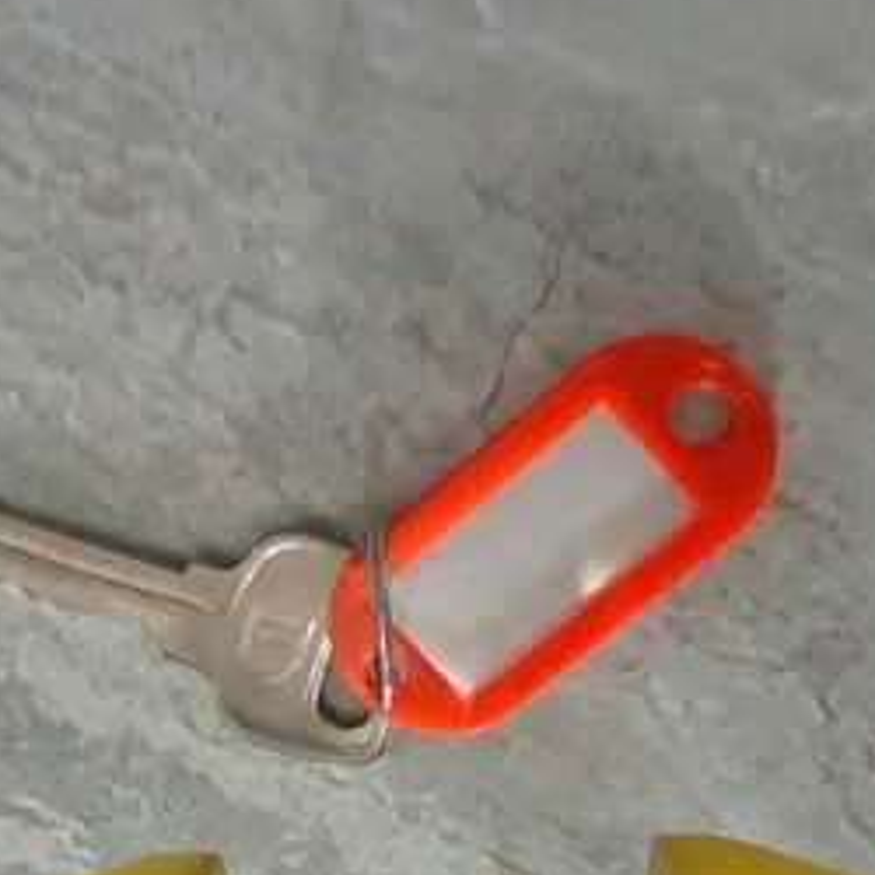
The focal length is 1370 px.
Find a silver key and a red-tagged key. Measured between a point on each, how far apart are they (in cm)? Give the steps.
Silver key: pixel (246, 621), depth ≈ 14.0 cm
Red-tagged key: pixel (635, 470), depth ≈ 12.9 cm
Gap in the image plane ≈ 4.1 cm
Depth gap = 14.0 - 12.9 = 1.1 cm
Straight-line distance = √(gap in the image plane² + depth gap²) = √(4.1² + 1.1²) = 4.2 cm
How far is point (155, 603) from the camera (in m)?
0.141
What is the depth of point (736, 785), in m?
0.137
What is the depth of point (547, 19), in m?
0.120
